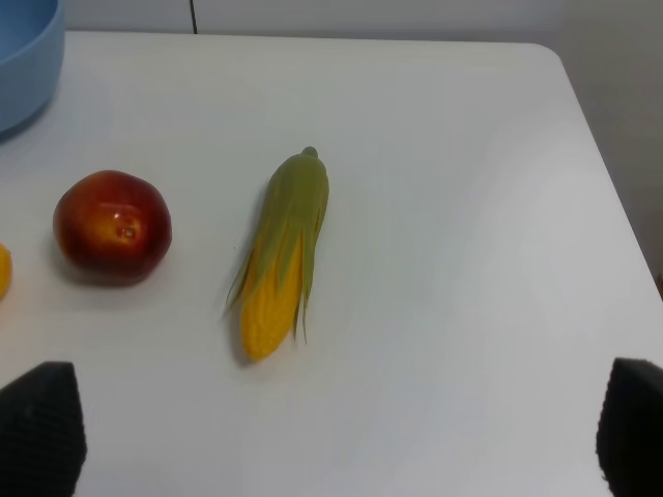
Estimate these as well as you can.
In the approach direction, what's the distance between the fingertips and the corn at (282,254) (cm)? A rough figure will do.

31 cm

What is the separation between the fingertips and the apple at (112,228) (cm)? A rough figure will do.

33 cm

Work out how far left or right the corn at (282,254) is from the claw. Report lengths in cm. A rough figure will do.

left by 3 cm

